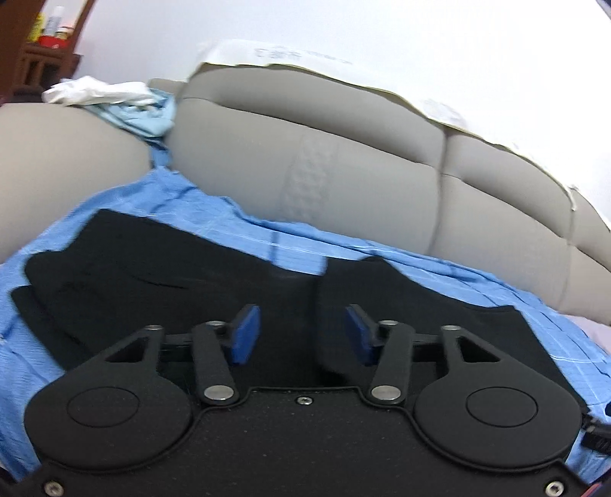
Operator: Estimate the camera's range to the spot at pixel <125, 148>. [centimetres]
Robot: Approximately 43.5 centimetres
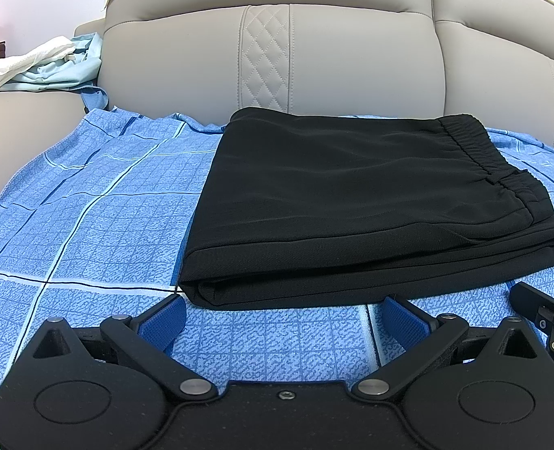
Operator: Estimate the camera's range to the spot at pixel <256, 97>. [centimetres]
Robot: Approximately 44.5 centimetres
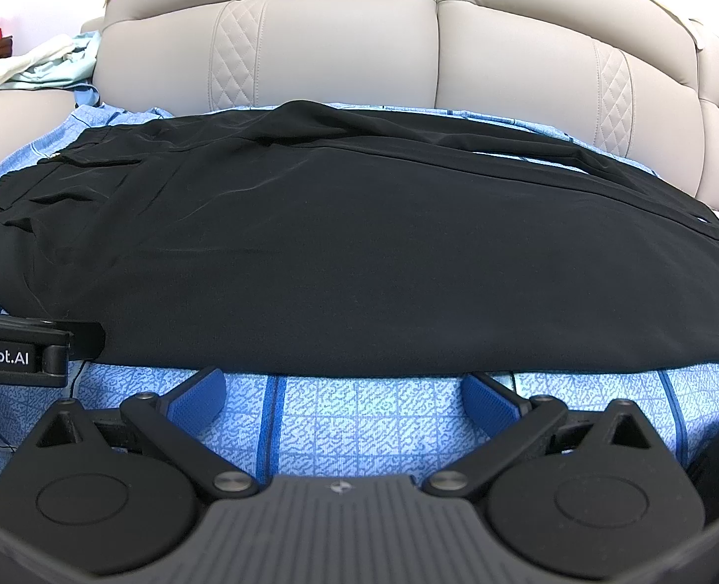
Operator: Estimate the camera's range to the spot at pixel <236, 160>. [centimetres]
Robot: Approximately 21.5 centimetres
